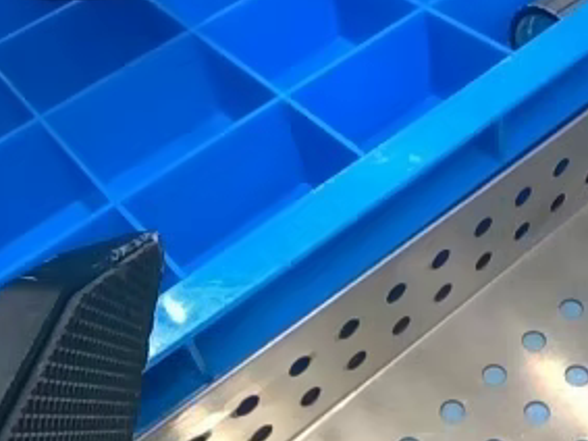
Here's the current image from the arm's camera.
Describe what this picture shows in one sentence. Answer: A black textured gripper finger is over a glossy blue tray divided into compartments, which sits beside a silver metal surface with rows of holes.
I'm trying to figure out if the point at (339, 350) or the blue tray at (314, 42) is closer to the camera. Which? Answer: The point at (339, 350).
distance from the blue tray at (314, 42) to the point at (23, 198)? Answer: Roughly 12.2 cm.
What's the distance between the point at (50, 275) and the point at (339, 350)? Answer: Roughly 13.8 cm.
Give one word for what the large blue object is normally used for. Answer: Organizing
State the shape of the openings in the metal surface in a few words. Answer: Round holes
